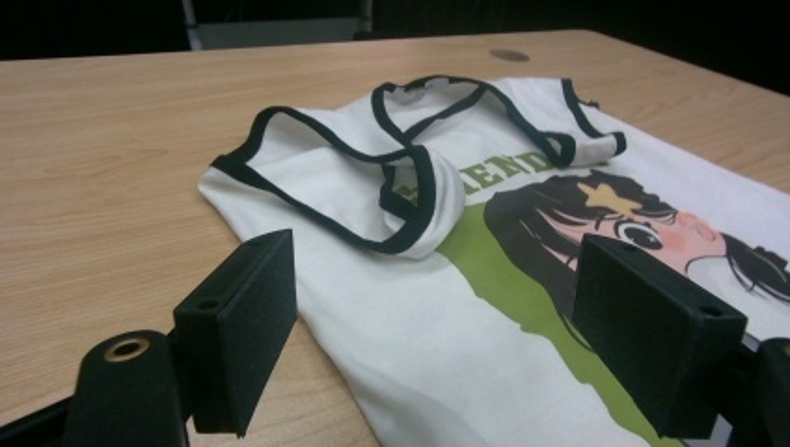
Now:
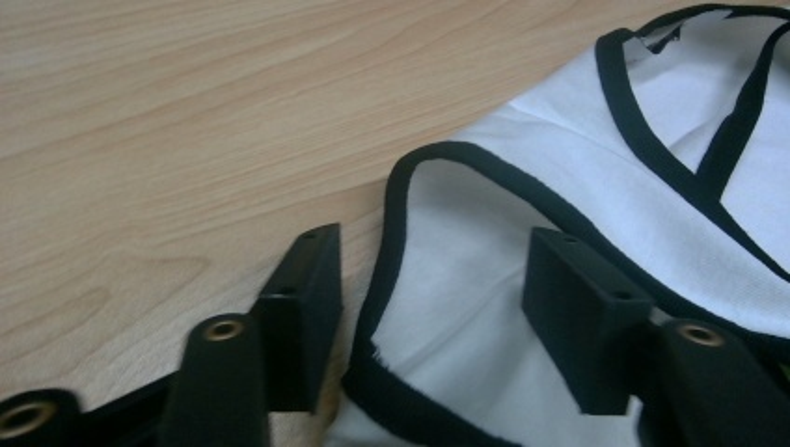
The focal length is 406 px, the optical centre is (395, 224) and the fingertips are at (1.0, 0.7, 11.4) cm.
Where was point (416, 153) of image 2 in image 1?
[269, 110]
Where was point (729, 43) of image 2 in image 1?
[452, 95]
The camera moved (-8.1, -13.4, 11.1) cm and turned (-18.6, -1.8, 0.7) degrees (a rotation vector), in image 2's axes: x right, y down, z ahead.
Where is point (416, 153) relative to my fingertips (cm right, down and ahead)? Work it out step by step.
Match in image 1: (269, 110)
Lens distortion: small
Corrected for the turn = (269, 110) rotated by (18.6, 1.8, -0.7) degrees = (261, -49)
Shift in y = -49 - 153 = -202 px
Pixels from centre = -49 - 224 = -273 px
Depth = (focal length × move down - pixels from centre × move ahead) / shift = (406 × (-13.4) - (-273) × 11.1) / (-202) = (-5440.4 - (-3030.3)) / (-202) = -2410.1 / (-202) = 11.9 cm
Right of the camera = (x - centre x) × depth / focal length = (416 - 395) × 11.9 / 406 = 0.6 cm
Down from the camera = (y - centre y) × depth / focal length = (153 - 224) × 11.9 / 406 = -2.1 cm
Offset = (right, down, depth) - fingertips = (0.6, -2.1, 11.9) - (1.0, 0.7, 11.4) = (-0.4, -2.8, 0.5) cm
Between the fingers? no
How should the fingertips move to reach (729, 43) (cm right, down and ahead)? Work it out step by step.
Match in image 1: (452, 95)
Lens distortion: small
Corrected for the turn = (452, 95) rotated by (18.6, 1.8, -0.7) degrees = (474, -76)
Shift in x = 474 - 729 = -255 px
Pixels from centre = 474 - 395 = 79 px
Depth = (focal length × move right - pixels from centre × move ahead) / shift = (406 × (-8.1) - 79 × 11.1) / (-255) = (-3288.6 - 876.9) / (-255) = -4165.5 / (-255) = 16.3 cm
Right of the camera = (x - centre x) × depth / focal length = (729 - 395) × 16.3 / 406 = 13.4 cm
Down from the camera = (y - centre y) × depth / focal length = (43 - 224) × 16.3 / 406 = -7.3 cm
Offset = (right, down, depth) - fingertips = (13.4, -7.3, 16.3) - (1.0, 0.7, 11.4) = (12.4, -8.0, 4.9) cm
Between the fingers? no
